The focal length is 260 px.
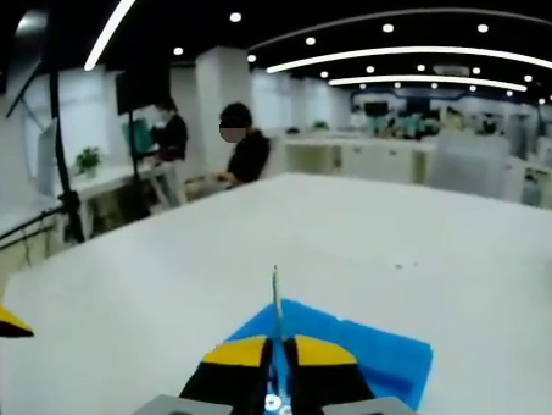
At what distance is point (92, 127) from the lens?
10.363 feet

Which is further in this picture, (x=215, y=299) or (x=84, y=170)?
(x=84, y=170)

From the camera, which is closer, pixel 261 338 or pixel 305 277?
pixel 261 338

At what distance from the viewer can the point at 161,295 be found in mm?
357

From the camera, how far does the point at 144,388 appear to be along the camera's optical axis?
192mm

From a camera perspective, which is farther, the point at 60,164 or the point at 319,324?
the point at 60,164

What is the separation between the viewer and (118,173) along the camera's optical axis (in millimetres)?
2038

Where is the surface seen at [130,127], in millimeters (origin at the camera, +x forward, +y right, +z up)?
(1511, -999, 552)

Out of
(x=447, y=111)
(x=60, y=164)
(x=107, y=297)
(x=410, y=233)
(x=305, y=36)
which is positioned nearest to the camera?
(x=107, y=297)

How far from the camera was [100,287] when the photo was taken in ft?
1.217

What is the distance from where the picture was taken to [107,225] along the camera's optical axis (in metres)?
2.116

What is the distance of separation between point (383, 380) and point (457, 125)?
5309 millimetres

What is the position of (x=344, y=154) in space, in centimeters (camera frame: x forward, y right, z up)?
(263.1, 72.5, 56.5)

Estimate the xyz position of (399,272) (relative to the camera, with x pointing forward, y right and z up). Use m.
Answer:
(0.367, 0.196, -0.104)

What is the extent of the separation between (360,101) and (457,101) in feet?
7.183

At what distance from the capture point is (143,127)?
153.3 cm

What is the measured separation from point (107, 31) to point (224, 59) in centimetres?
184.2

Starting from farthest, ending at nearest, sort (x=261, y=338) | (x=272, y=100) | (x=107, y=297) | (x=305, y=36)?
1. (x=272, y=100)
2. (x=305, y=36)
3. (x=107, y=297)
4. (x=261, y=338)

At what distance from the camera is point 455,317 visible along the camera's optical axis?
0.249 meters

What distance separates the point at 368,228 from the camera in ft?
1.773

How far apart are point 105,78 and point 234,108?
3.162 metres

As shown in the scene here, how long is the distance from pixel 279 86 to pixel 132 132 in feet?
14.466

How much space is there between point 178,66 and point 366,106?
3780 millimetres
